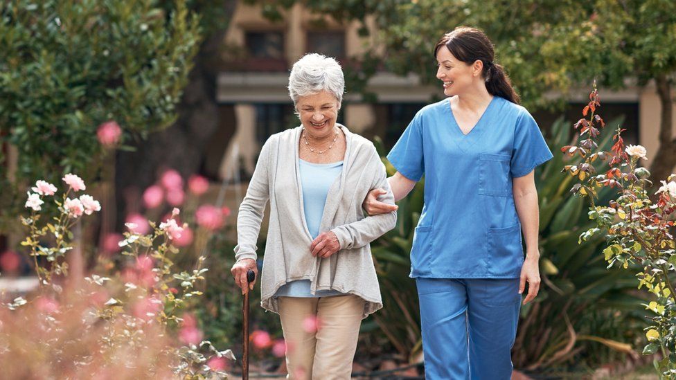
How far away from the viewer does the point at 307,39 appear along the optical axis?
48.3 metres

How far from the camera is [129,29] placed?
18.6m

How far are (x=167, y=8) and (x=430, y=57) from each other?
10.8 feet

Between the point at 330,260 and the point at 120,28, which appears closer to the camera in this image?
the point at 330,260

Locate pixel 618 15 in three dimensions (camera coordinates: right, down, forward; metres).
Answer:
(2.25, -1.40, 16.64)

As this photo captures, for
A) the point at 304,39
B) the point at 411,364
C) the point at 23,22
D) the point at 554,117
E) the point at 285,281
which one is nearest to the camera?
the point at 285,281

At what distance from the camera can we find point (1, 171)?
63.0 ft

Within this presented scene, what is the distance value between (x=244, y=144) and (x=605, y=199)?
33.6m

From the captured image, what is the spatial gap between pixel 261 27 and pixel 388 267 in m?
35.3

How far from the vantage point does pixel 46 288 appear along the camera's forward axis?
9.80m

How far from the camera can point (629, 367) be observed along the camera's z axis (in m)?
14.6

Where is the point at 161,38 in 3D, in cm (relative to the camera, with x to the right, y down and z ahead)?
(-157, -135, 1850)

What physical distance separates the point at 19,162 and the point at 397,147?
937 cm

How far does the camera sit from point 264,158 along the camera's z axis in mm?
8500

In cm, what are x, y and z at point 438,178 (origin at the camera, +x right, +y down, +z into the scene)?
(43, -5, 894)

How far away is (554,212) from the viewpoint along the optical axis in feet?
46.2

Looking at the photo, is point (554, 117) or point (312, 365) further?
point (554, 117)

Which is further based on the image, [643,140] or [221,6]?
[643,140]

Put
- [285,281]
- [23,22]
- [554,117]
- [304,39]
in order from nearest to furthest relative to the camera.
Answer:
[285,281] < [23,22] < [554,117] < [304,39]

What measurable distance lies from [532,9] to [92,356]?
1169 cm

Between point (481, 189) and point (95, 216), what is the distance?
15.5 metres

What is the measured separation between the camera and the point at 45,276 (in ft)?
33.3

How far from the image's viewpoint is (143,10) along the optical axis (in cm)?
1880
